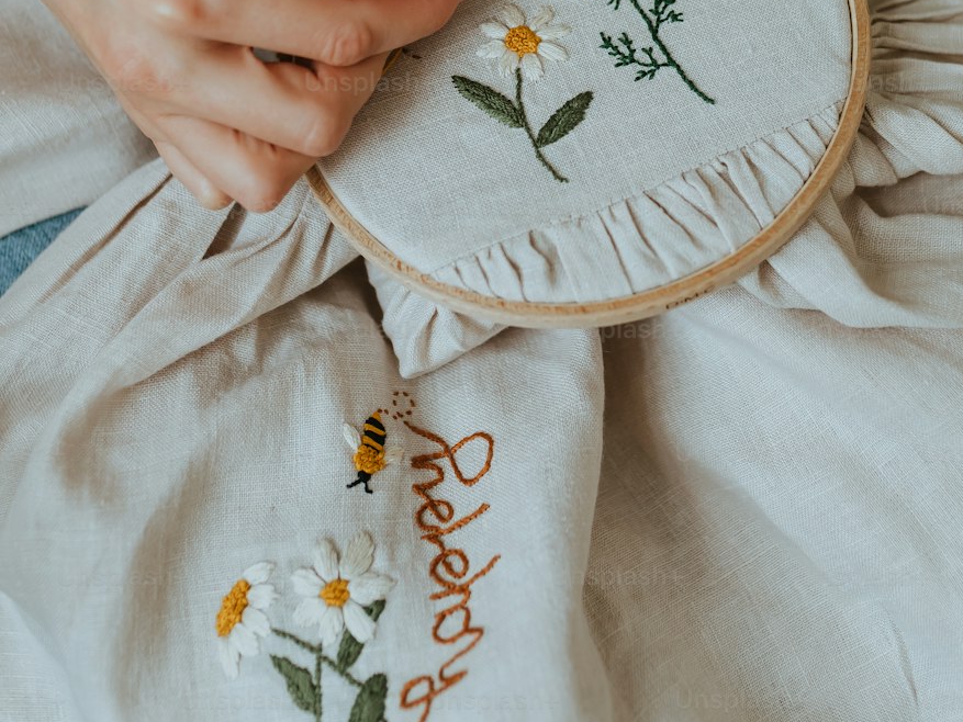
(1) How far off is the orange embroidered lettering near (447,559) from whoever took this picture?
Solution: around 50.2cm
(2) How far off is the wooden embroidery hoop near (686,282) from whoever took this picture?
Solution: around 51.2cm
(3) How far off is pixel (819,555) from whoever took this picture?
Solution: around 52.9cm
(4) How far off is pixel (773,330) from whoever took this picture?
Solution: around 53.9cm
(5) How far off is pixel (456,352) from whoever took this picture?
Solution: around 53.2cm
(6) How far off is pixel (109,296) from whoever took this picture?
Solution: around 54.6cm
